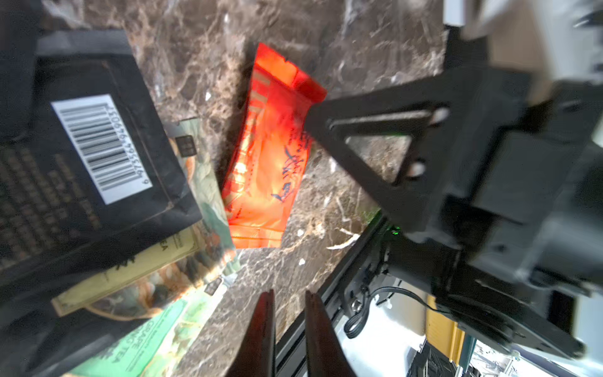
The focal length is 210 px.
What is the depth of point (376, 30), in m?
0.190
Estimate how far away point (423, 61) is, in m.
0.268
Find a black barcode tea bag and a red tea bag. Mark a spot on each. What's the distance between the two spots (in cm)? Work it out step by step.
Black barcode tea bag: at (97, 147), depth ≈ 7.8 cm
Red tea bag: at (267, 163), depth ≈ 12.4 cm
Offset across the image ≈ 5.7 cm
Depth offset = 12.4 - 7.8 = 4.6 cm
Distance = sqrt(offset across the image^2 + depth offset^2) = sqrt(5.7^2 + 4.6^2) = 7.3 cm
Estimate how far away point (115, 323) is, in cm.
8.6
